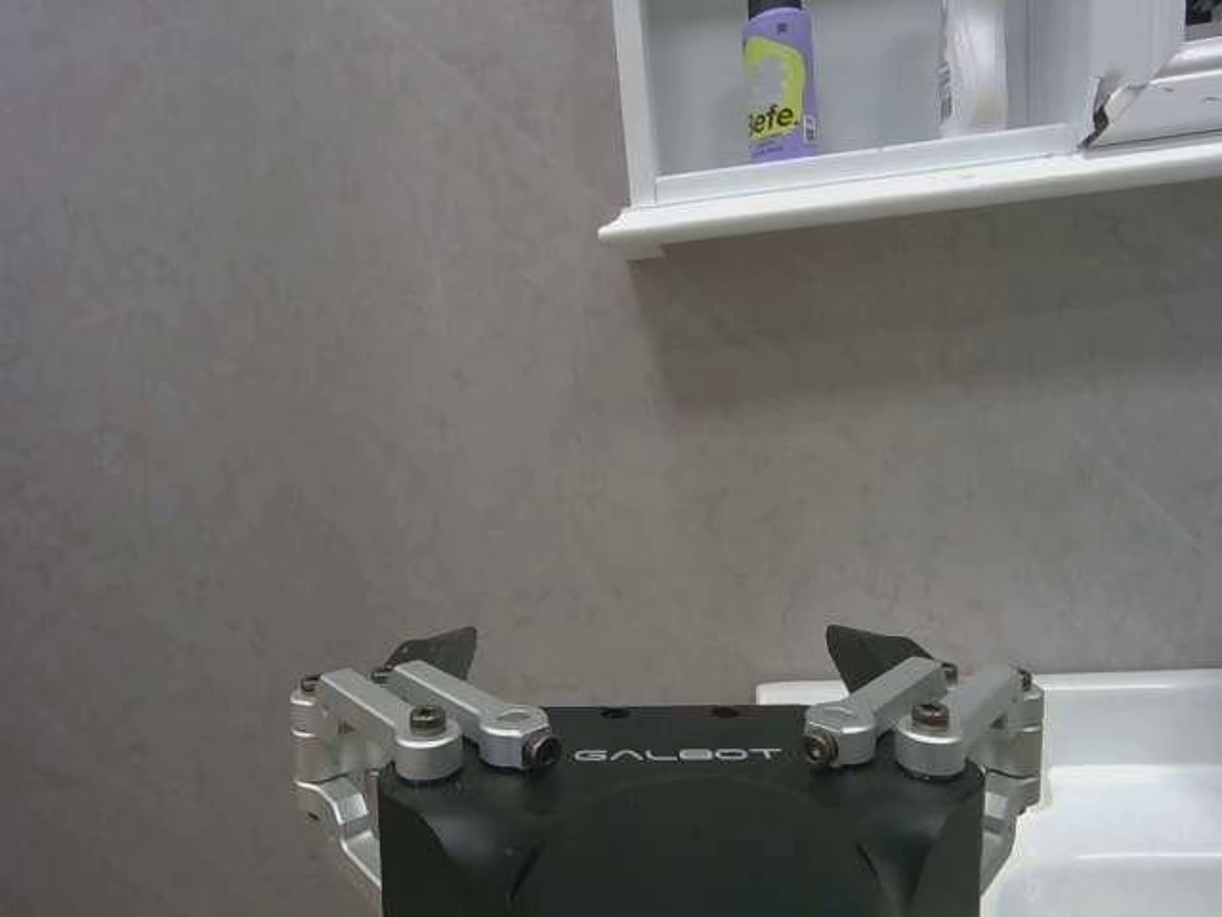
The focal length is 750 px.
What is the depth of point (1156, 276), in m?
0.544
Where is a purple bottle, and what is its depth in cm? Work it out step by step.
Location: (781, 77)
Edges: (746, 82), (815, 78)
Size in pixels = sqrt((815 - 746)^2 + (82 - 78)^2) = 69 px
Actual size ≈ 4.4 cm
Distance from the camera = focal length * actual size / size in pixels = 750 * 4.4 / 69 = 47.8 cm
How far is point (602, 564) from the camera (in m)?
0.653
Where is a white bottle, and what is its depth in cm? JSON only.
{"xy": [974, 58], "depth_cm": 46.4}
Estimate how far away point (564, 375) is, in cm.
62.6
